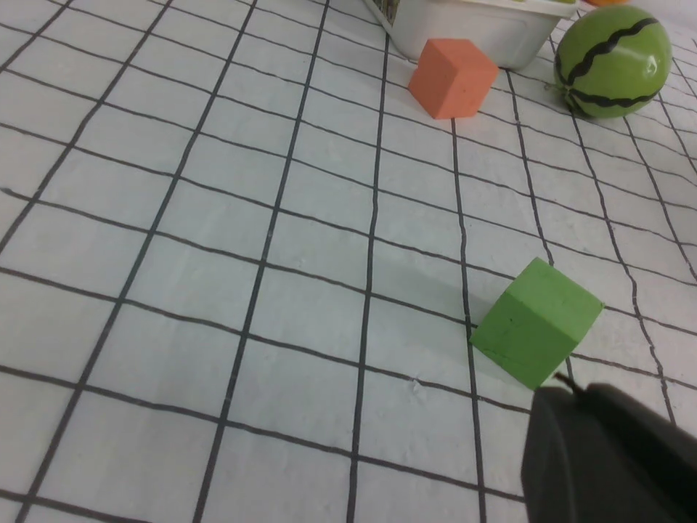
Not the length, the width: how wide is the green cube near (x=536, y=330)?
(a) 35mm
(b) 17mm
(a) 35mm
